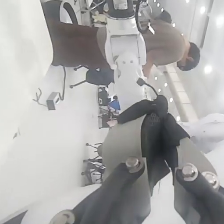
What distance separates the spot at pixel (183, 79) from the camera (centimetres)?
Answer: approximately 647.3 cm
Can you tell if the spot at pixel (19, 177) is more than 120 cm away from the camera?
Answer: yes
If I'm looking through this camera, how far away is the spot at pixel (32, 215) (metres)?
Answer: approximately 0.462 m
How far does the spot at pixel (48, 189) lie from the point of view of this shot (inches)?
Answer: approximately 91.7 in
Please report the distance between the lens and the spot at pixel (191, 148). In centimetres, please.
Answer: approximately 10.1 cm
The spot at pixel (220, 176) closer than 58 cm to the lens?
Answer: yes
